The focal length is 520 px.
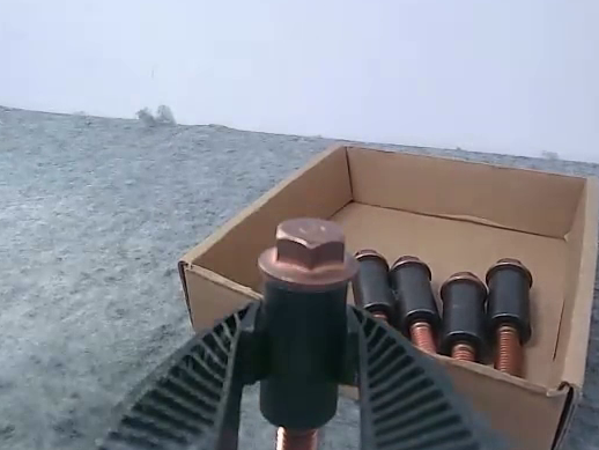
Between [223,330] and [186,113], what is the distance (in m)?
0.43

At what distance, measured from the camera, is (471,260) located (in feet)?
0.90

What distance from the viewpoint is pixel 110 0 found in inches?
19.24

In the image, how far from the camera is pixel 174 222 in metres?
0.34

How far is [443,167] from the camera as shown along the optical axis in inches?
11.90

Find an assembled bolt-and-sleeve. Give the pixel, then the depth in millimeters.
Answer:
[304,275], 106 millimeters

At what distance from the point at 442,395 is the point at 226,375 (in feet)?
0.13

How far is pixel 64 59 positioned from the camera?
0.55m

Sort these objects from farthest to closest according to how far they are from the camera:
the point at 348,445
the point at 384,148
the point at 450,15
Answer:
the point at 384,148
the point at 450,15
the point at 348,445

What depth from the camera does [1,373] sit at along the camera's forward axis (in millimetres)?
235

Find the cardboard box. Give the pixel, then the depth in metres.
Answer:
[470, 193], 0.301 metres

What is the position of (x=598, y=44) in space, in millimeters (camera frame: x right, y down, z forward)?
(203, -123, 339)

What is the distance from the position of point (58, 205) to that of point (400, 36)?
27.8cm

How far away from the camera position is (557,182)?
10.85 inches

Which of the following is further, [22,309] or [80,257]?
[80,257]

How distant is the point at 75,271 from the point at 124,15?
0.957 feet

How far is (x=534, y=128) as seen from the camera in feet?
1.25

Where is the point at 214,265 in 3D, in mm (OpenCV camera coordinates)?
(-39, 18, 242)

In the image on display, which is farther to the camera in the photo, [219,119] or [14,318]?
[219,119]
